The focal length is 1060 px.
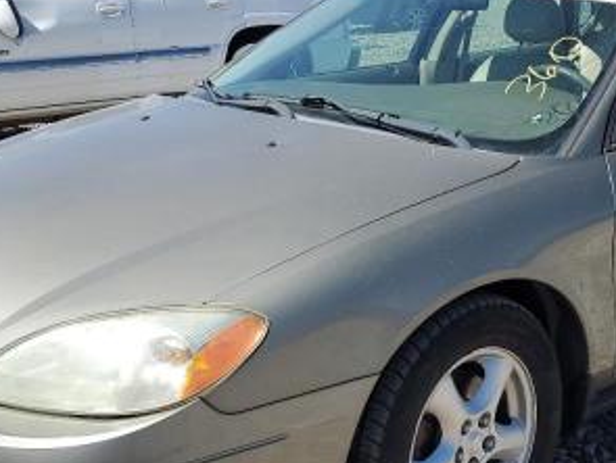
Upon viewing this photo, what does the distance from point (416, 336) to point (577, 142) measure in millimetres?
820

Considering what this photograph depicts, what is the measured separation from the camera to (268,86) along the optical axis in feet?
12.0

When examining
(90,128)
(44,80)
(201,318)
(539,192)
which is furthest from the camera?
(44,80)

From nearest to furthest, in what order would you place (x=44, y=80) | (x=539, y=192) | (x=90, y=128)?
(x=539, y=192)
(x=90, y=128)
(x=44, y=80)

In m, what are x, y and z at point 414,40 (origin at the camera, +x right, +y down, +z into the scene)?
(0.37, -0.67, 3.67)

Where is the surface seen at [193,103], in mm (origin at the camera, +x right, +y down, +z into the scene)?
(-382, -433, 3631)

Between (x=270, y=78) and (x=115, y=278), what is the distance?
1.49 metres

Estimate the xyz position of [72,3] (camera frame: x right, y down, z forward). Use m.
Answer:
(-1.65, -1.61, 7.70)

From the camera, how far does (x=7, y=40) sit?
7.52m

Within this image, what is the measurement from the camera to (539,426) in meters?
2.83

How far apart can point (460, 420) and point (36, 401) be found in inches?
40.4

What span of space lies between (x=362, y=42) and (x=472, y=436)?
164 cm

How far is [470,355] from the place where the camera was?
8.49 ft

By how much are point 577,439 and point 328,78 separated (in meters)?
1.48

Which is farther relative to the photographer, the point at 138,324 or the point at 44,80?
the point at 44,80

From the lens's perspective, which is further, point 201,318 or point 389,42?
point 389,42

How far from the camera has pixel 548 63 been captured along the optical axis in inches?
126

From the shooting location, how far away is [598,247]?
112 inches

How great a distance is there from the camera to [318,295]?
2.32 metres

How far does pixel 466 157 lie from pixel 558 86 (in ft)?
1.63

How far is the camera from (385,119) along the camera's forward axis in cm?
313

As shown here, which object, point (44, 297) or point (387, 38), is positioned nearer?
point (44, 297)

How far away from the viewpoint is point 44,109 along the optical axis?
7758 mm
